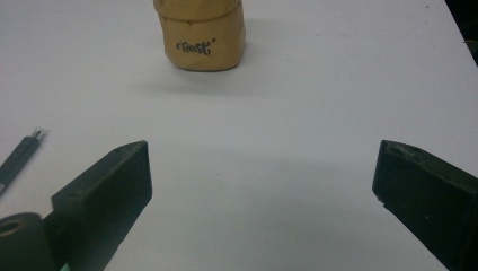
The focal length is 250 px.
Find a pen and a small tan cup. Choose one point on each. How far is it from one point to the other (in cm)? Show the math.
Pen: at (27, 147), depth ≈ 21.0 cm
Small tan cup: at (201, 23), depth ≈ 20.1 cm
Gap across the image ≈ 18.3 cm
Depth gap = 21.0 − 20.1 = 0.9 cm
Distance = √(gap across the image² + depth gap²) = √(18.3² + 0.9²) = 18.3 cm
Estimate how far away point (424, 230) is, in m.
0.070
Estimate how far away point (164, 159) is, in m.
0.196
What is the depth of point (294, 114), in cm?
20.6
